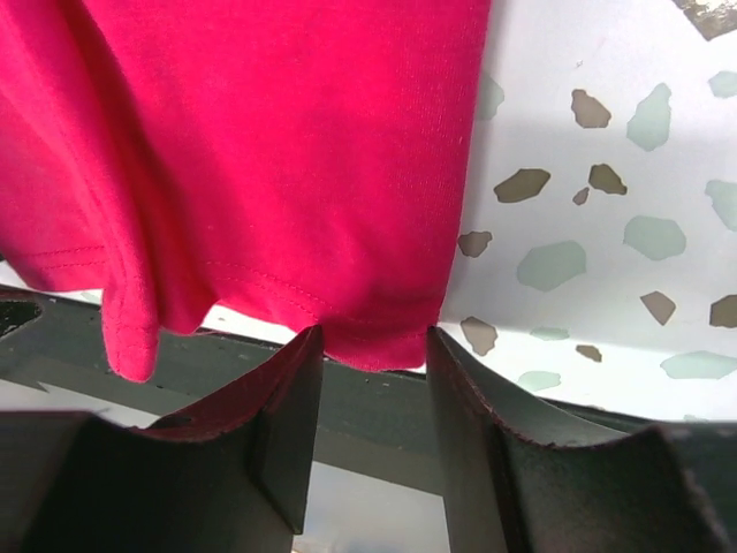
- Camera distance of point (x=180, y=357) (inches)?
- 9.3 inches
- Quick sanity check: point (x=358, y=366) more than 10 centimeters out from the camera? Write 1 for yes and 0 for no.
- 1
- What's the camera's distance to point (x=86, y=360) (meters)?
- 0.277 meters
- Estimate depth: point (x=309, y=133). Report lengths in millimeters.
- 112 millimeters
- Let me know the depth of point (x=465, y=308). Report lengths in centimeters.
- 14.9 centimeters
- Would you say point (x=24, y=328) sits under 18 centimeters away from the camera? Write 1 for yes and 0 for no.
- 0
